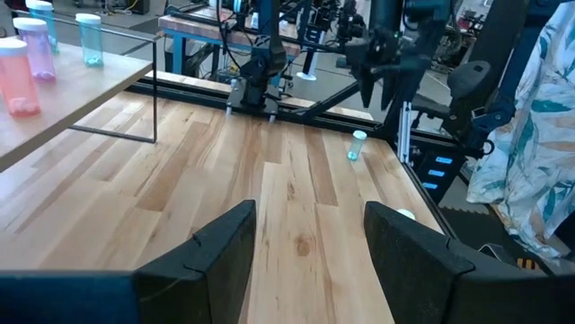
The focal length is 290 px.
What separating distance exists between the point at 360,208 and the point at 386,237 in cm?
43.3

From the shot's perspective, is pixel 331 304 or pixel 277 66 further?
pixel 277 66

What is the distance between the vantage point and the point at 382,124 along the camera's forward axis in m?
0.781

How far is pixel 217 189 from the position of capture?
1.540ft

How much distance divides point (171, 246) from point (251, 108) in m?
0.433

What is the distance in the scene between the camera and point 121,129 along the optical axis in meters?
0.557

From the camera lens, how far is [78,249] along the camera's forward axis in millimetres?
330

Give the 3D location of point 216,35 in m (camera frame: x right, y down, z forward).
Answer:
(-0.403, -0.718, 1.614)

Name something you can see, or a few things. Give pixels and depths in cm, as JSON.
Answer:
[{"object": "pale green bottle", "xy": [358, 146], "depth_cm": 63.2}]

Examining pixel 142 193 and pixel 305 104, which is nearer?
pixel 142 193

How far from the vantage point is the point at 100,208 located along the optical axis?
0.386 meters

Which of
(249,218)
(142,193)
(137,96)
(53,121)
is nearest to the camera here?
(249,218)

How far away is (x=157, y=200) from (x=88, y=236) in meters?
0.096

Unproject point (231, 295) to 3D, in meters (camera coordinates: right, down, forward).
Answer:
(-0.015, 0.033, 0.073)

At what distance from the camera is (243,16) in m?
1.642

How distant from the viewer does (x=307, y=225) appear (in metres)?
0.442

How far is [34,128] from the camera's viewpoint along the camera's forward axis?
257 millimetres

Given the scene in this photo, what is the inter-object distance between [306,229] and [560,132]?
87.63 inches
